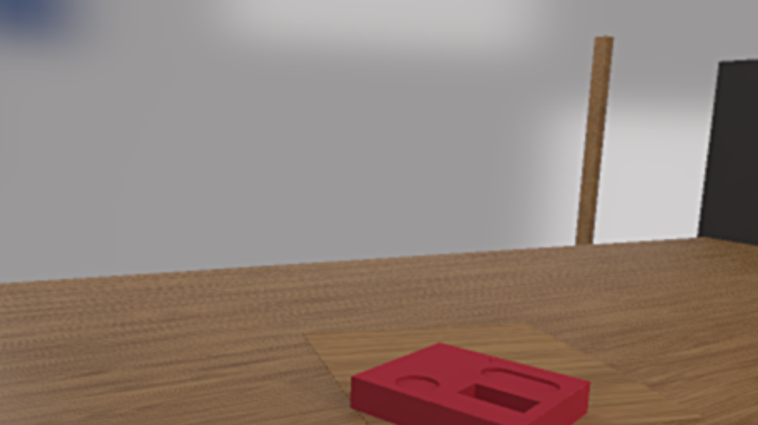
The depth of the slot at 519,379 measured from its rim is 0.3 cm.
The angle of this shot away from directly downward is 84 deg.
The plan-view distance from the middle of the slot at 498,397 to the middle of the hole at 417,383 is 6.1 cm.
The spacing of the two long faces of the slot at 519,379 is 3.0 cm.
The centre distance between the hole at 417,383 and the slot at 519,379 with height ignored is 8.2 cm.
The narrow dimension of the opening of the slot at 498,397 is 2.8 cm.
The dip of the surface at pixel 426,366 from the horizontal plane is 0 deg.
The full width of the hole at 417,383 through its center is 3.4 cm.
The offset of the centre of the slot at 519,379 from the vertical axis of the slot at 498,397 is 4.6 cm.
